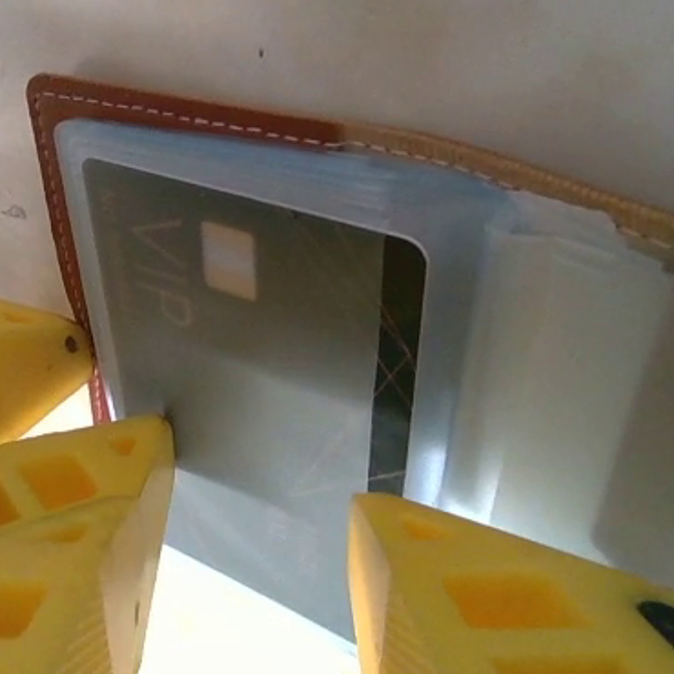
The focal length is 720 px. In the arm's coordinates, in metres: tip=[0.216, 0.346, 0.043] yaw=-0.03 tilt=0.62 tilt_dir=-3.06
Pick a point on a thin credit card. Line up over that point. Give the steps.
Thin credit card: at (266, 321)
Spot straight below the gripper: (320, 440)
Offset right in the image ≈ -0.010 m
Offset up in the image ≈ 0.018 m
Image right, in the arm's axes = (cos(yaw), sin(yaw)) = (cos(-0.03), sin(-0.03)) = (1.000, -0.030)
Image up, in the arm's axes = (-sin(yaw), cos(yaw)) = (0.030, 1.000)
Move = offset right × image right + offset up × image up = -0.010 × (1.000, -0.030) + 0.018 × (0.030, 1.000) = (-0.009, 0.018) m
Goal = tip + move = (0.216, 0.346) + (-0.009, 0.018) = (0.207, 0.364) m
Length of the move = √((-0.009)² + 0.018²) = 0.02012 m
Lined up already (within 0.02 m)? 0.02012 ≥ 0.02, so no
